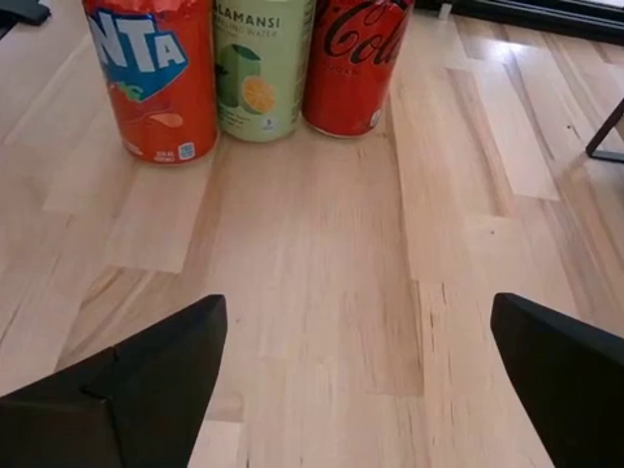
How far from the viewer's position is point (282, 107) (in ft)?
0.99

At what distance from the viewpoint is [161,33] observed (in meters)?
0.22

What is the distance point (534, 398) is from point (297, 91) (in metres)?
0.26

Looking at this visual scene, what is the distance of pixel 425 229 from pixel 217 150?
16.1 centimetres

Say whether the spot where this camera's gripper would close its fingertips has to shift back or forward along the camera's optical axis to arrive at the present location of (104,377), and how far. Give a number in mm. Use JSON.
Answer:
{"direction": "back", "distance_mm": 44}

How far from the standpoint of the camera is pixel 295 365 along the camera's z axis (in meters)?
0.22

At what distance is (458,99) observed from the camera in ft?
1.32

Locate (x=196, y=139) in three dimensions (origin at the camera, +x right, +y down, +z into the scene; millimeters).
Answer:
(-76, -63, 283)

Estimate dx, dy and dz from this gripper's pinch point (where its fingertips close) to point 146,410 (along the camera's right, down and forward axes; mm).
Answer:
(-41, 9, -40)

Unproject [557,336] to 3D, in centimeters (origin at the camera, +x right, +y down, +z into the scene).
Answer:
(4.7, 2.0, 7.9)

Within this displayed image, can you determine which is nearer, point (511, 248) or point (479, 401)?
point (479, 401)

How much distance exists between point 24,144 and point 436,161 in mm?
301

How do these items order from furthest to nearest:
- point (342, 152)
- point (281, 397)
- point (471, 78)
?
1. point (471, 78)
2. point (342, 152)
3. point (281, 397)

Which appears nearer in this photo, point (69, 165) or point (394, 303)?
point (394, 303)

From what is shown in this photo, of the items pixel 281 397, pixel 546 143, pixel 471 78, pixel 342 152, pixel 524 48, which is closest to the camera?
pixel 281 397

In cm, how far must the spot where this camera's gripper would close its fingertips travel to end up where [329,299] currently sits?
14.1

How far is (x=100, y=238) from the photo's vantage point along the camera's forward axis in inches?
9.98

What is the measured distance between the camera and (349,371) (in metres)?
0.22

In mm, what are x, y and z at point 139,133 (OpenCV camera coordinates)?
(-108, -64, 269)

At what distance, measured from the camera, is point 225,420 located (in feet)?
0.66

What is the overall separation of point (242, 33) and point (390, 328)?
0.20m

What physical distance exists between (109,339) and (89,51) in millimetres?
272

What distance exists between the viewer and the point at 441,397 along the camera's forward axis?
22.1 centimetres

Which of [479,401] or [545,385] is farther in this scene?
[479,401]

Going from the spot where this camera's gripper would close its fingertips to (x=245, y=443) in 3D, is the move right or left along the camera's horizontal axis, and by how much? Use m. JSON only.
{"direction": "left", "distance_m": 0.045}

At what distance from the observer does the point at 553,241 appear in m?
0.30

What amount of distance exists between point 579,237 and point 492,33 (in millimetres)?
314
